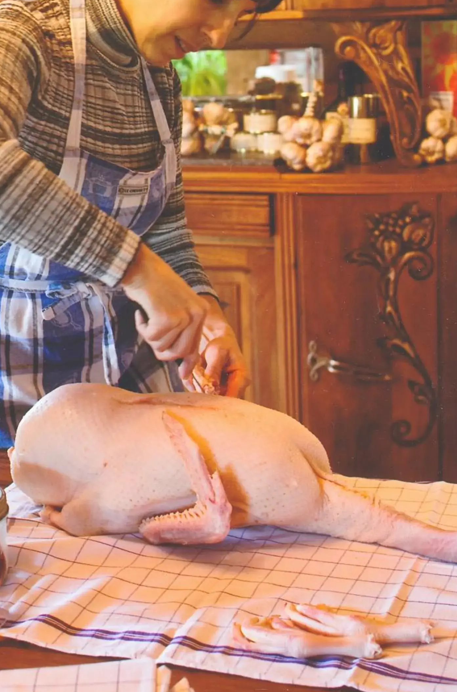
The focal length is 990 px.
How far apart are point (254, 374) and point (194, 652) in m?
1.47

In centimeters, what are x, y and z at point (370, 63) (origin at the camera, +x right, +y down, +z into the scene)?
(32, -63, 220)

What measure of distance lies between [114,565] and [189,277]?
517 millimetres

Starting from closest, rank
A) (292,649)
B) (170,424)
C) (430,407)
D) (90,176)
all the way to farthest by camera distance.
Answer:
(292,649) < (170,424) < (90,176) < (430,407)

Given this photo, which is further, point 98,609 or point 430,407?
point 430,407

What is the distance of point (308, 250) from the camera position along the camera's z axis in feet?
7.19

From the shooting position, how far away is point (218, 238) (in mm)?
2287

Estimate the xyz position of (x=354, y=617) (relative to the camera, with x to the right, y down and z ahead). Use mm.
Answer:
(113, 244, 906)

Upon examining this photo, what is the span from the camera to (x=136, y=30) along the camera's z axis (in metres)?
1.29

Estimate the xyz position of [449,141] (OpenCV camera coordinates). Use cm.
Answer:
(49, -46, 221)

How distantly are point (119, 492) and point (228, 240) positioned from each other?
1251 mm

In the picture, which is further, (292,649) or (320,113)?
(320,113)

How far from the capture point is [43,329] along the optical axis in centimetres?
143

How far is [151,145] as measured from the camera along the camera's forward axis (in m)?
1.42

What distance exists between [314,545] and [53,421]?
1.06 feet

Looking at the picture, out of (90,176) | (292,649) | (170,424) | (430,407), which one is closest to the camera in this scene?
(292,649)

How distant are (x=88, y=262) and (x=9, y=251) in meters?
0.40

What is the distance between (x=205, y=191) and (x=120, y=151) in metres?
0.88

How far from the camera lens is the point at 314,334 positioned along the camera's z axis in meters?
2.24

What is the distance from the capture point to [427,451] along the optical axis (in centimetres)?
226

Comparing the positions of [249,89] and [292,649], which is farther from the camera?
[249,89]

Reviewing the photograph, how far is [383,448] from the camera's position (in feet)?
7.45

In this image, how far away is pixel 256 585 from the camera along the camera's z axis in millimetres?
1016
